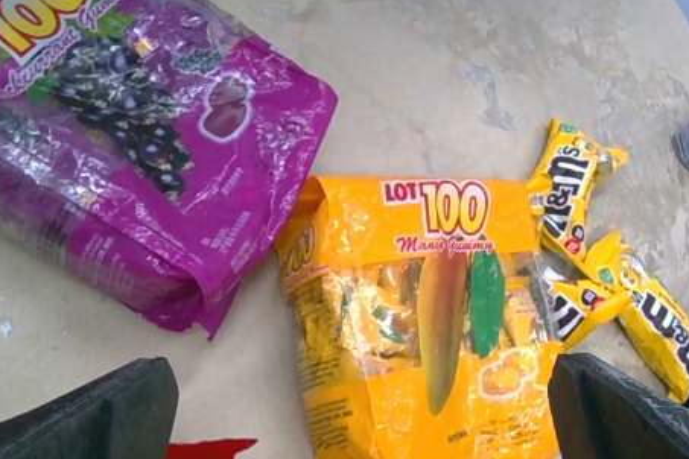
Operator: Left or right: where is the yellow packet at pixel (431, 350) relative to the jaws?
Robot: right
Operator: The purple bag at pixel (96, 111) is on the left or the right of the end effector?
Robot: left
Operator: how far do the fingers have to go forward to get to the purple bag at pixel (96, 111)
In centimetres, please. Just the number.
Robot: 15.0
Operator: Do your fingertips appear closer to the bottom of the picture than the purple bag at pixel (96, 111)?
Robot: yes
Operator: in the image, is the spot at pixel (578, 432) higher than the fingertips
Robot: no
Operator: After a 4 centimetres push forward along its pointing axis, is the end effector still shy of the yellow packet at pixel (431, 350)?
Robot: yes
